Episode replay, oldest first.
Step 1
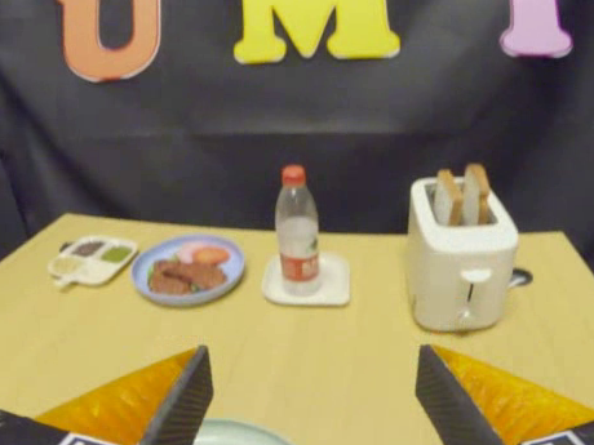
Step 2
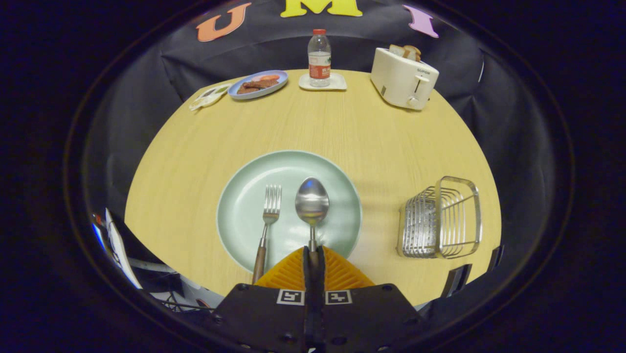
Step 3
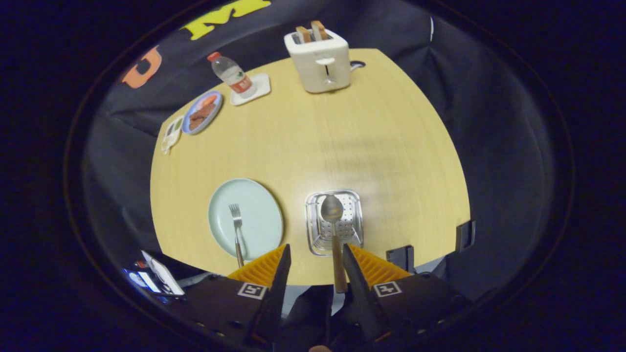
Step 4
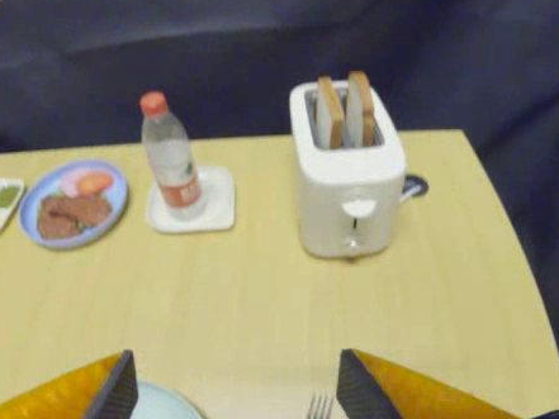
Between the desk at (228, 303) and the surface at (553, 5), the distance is 82 cm.
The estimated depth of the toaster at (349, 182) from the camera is 42 cm.
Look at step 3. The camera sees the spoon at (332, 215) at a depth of 25 cm.
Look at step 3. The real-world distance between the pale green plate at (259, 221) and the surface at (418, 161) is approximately 38 cm.
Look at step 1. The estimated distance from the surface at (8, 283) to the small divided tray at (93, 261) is 19 cm.
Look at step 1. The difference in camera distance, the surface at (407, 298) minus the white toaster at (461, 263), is 14 cm.
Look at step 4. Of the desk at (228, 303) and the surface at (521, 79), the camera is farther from the surface at (521, 79).
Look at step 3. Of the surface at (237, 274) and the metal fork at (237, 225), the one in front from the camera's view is the surface at (237, 274).
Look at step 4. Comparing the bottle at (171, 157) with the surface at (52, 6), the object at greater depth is the surface at (52, 6).
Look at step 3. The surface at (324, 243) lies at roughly 29 cm from the camera.
